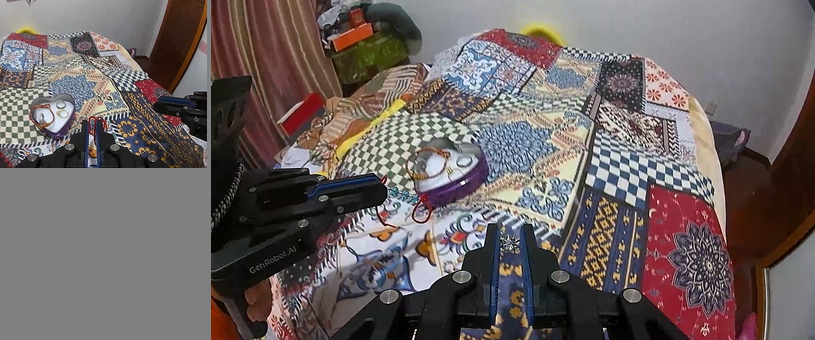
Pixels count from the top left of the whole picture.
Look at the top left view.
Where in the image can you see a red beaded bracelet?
[93,127]

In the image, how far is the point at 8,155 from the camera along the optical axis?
14.6 centimetres

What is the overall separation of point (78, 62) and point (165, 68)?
1.831 metres

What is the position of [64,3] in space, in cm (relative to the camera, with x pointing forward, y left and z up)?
(107.6, 40.8, 89.6)

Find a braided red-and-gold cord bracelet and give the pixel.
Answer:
[41,113]

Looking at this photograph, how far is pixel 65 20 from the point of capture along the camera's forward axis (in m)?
1.219

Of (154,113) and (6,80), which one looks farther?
(6,80)

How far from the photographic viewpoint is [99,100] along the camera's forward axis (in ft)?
0.935

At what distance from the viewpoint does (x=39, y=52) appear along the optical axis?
0.522 metres

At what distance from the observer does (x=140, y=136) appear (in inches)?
8.50

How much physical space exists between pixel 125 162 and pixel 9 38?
700mm

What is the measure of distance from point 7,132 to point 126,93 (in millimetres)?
314

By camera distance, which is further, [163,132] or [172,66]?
[172,66]

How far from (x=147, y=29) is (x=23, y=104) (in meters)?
2.136

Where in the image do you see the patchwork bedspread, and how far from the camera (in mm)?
[84,87], 326 mm

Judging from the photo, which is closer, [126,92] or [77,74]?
[126,92]

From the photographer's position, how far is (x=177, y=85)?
3.946ft

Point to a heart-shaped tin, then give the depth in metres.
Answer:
[53,115], 0.230 metres

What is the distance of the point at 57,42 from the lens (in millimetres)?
690

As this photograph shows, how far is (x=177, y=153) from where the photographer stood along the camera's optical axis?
7.07 inches

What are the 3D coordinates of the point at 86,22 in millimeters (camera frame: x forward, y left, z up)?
(1362, 190, 765)
